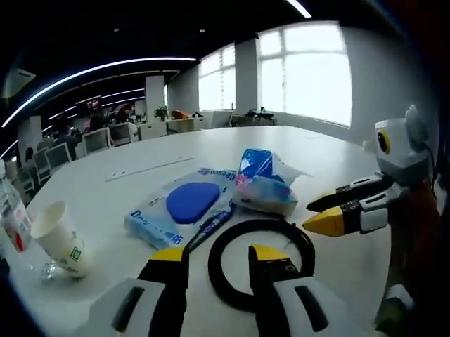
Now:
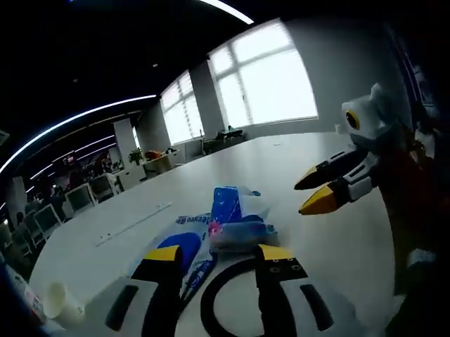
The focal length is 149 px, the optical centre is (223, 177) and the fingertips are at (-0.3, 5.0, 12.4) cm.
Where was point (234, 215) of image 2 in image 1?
[265, 170]
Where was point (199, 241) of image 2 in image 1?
[219, 192]
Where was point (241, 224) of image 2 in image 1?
[269, 181]
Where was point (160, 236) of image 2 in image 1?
[180, 181]
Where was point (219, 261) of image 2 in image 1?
[236, 213]
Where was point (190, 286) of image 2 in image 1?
[203, 231]
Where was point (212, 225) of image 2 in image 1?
[239, 177]
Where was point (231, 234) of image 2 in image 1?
[257, 189]
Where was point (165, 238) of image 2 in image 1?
[185, 183]
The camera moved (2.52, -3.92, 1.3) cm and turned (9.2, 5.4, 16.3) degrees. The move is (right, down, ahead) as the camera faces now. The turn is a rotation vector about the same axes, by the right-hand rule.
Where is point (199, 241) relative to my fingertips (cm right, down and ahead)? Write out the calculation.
Match in image 1: (219, 192)
Lens distortion: too large to triangulate
Estimated depth: about 24.1 cm
Right of the camera: about -4.2 cm
Down from the camera: about 11.2 cm
From the fingertips = (right, down, depth) - fingertips = (-4.2, 11.2, 24.1) - (-0.3, 5.0, 12.4) = (-3.9, 6.2, 11.7) cm
Between the fingers? no
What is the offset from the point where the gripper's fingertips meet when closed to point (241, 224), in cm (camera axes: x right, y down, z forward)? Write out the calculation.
Match in image 1: (269, 181)
Lens distortion: too large to triangulate
Estimated depth: about 19.6 cm
Right of the camera: about 2.5 cm
Down from the camera: about 6.5 cm
From the fingertips = (right, down, depth) - fingertips = (2.5, 6.5, 19.6) - (-0.3, 5.0, 12.4) = (2.8, 1.5, 7.2) cm
Between the fingers? no
